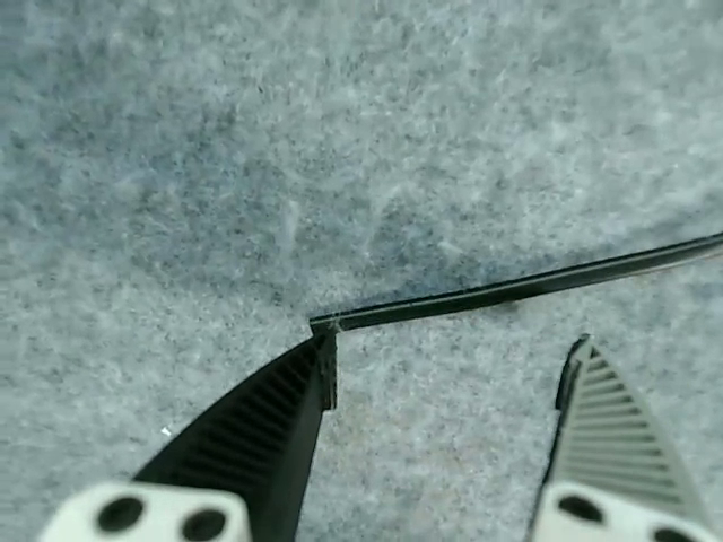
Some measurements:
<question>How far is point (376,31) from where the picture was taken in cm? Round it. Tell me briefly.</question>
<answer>11 centimetres, roughly.</answer>
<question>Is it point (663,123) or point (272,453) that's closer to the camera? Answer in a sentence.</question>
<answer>Point (272,453) is closest.</answer>
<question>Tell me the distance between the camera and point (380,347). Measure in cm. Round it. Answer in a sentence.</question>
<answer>I'd estimate 14 centimetres.</answer>
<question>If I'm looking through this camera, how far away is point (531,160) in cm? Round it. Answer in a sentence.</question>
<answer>Point (531,160) sits about 12 centimetres away.</answer>
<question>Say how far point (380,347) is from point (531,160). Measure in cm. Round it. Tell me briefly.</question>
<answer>About 6 centimetres apart.</answer>
